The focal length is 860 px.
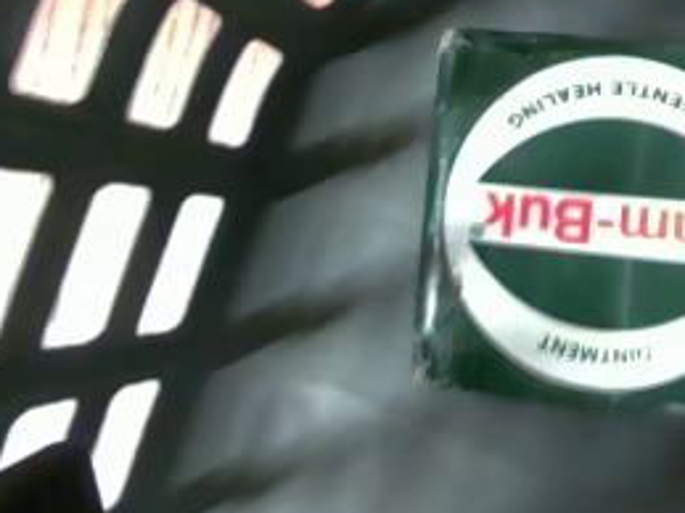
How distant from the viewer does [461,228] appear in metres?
0.151

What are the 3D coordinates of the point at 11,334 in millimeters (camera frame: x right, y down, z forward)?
(-46, 11, 135)

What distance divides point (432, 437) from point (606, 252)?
0.055m

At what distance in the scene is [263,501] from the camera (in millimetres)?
184

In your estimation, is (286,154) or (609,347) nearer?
(609,347)

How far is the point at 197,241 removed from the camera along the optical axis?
0.180 metres

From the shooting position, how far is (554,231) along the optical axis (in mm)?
147

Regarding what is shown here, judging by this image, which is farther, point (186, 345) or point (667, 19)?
point (186, 345)

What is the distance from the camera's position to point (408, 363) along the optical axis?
0.176m

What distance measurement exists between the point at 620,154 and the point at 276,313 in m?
0.078

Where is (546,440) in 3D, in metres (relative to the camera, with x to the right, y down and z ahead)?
(0.040, 0.037, 0.169)

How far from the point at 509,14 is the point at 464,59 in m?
0.023

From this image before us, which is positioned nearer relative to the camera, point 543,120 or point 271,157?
point 543,120

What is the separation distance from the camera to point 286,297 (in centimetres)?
18.2

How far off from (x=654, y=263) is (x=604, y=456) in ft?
0.147

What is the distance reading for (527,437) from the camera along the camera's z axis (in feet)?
0.557

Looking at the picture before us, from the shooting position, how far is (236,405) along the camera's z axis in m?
0.186

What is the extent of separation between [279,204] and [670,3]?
0.291 ft

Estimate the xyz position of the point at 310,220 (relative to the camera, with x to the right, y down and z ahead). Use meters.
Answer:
(-0.006, -0.007, 0.180)

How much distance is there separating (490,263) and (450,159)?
0.064 feet

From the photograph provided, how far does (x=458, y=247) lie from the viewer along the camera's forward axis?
5.95 inches
